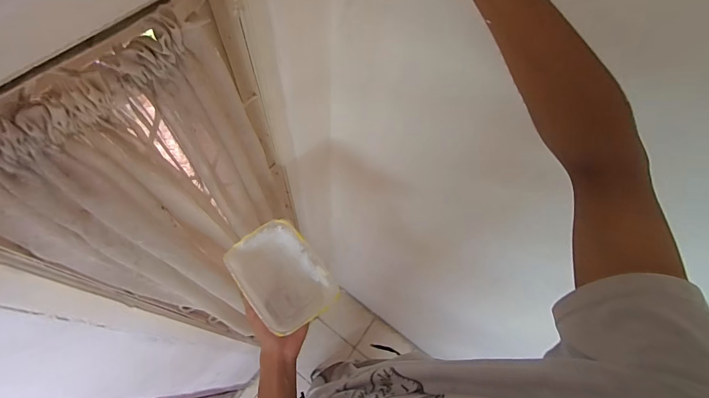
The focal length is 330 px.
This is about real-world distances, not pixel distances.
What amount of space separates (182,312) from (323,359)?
151.5 cm

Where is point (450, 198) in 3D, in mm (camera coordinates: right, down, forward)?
(243, -1, 827)

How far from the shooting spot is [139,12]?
12.81 inches

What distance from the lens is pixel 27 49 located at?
268 millimetres

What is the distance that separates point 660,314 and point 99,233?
541 mm

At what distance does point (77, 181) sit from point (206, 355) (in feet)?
3.48

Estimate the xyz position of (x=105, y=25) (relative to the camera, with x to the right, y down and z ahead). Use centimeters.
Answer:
(-23.3, -16.2, 30.7)

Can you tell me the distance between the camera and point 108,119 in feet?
1.10

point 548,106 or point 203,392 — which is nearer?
point 548,106

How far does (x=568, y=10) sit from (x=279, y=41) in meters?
0.39

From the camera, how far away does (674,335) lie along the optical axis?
0.21 meters

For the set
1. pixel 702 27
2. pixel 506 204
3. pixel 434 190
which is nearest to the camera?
pixel 702 27

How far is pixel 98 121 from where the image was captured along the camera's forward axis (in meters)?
0.33

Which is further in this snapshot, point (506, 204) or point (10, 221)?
point (506, 204)

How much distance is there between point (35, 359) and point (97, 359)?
0.462 ft

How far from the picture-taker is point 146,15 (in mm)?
331

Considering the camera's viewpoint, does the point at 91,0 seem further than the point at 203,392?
No

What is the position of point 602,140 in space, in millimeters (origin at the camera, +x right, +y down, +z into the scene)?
(238, -56, 315)

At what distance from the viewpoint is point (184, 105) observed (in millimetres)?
393

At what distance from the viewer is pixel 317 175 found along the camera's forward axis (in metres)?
0.94

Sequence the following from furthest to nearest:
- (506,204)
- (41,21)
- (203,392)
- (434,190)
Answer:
(203,392), (434,190), (506,204), (41,21)

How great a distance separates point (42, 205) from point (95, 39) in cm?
17.0

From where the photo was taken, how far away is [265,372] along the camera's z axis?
1.641 feet
